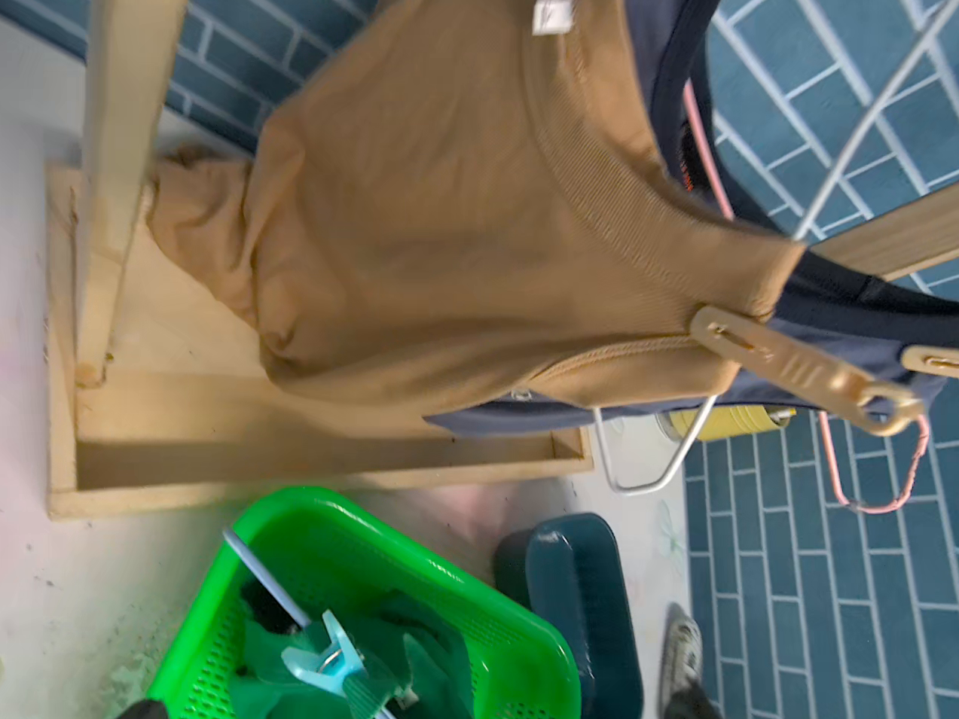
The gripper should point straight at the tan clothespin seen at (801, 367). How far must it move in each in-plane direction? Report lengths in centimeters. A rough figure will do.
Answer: About 13 centimeters to the right and 2 centimeters up.
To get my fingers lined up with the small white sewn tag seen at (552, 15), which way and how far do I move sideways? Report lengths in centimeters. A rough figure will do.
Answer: About 6 centimeters to the right.
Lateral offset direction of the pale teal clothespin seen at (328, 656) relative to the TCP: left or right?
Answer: From what I can see, left.
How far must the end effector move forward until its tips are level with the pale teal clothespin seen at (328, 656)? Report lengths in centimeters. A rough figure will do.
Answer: 14 centimeters forward.
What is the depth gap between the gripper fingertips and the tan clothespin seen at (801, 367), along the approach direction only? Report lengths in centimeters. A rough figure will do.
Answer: It's 10 centimeters.
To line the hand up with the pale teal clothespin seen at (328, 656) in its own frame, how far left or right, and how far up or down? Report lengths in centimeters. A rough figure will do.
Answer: In gripper coordinates, pointing the fingers straight at the pale teal clothespin seen at (328, 656) calls for a shift of 5 centimeters to the left and 16 centimeters down.
